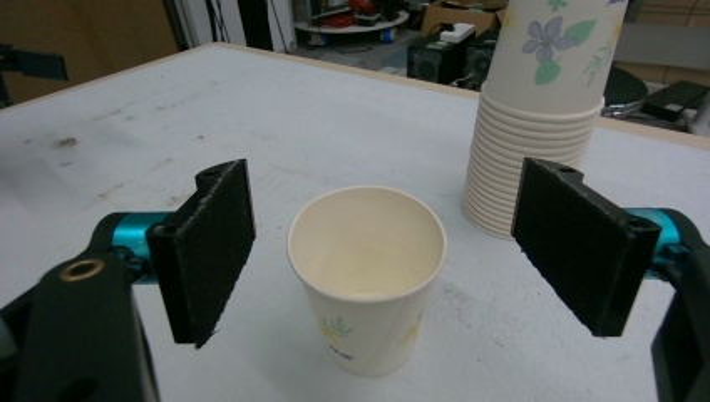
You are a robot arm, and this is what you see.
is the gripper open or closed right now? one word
Open

Work out how far the point at [682, 44] is from the camera's viewpoint. Tell me briefly.
Depth: 143.1 centimetres.

From this vantage point, how far off is the point at [102, 173]? Answer in a sentence.
I'd say 36.3 centimetres.

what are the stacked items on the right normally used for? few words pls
Holding drinks

Distance from the point at [102, 173] to the point at [364, 30]? Answer in a sentence.
I get 269.3 centimetres.

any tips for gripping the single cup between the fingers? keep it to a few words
Grip gently, avoid crushing it

How far off is the point at [330, 37] from the cup seen at [369, 277]? Answer in a sentence.
It's about 308.4 centimetres.

